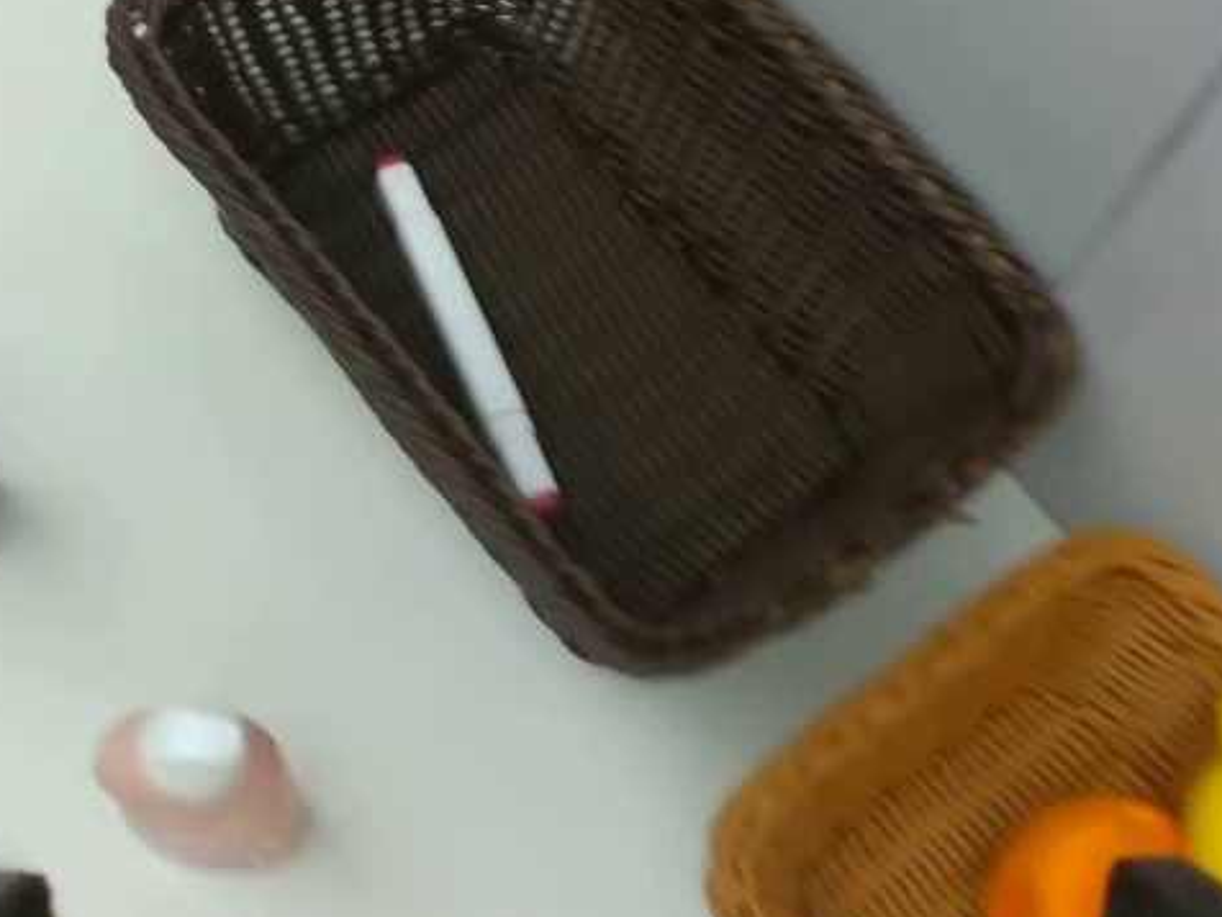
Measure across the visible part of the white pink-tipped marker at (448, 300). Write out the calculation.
Real size ≈ 14.7 cm
Edges: (383, 157), (546, 512)
Size in the image = √((546 - 383)² + (512 - 157)²) = 391 px
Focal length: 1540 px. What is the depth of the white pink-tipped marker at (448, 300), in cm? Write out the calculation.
Distance = focal length × real size / size in the image = 1540 × 14.7 / 391 = 57.9 cm
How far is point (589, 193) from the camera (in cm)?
59.2
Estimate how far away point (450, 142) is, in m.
0.591
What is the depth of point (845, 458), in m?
0.566
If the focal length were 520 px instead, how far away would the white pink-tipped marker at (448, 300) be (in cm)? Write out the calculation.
Distance = focal length × real size / size in the image = 520 × 14.7 / 391 = 19.5 cm
